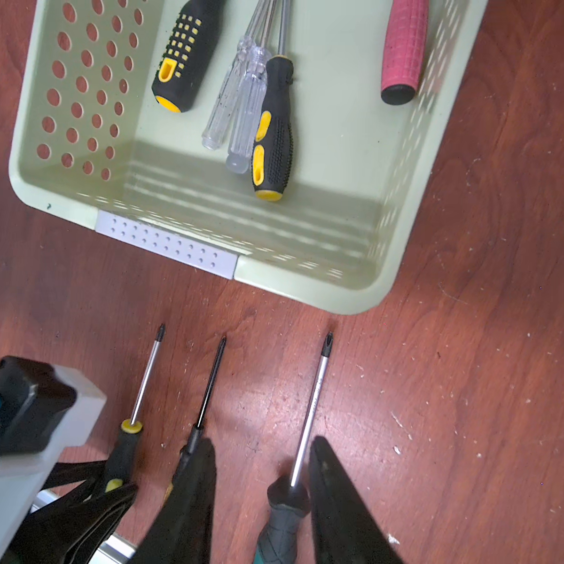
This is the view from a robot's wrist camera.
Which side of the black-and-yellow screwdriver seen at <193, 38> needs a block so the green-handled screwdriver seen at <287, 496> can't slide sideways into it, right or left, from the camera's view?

right

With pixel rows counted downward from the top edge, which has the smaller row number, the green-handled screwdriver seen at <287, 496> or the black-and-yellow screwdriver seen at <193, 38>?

the black-and-yellow screwdriver

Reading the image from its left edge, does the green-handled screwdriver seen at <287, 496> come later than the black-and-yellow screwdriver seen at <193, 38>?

yes

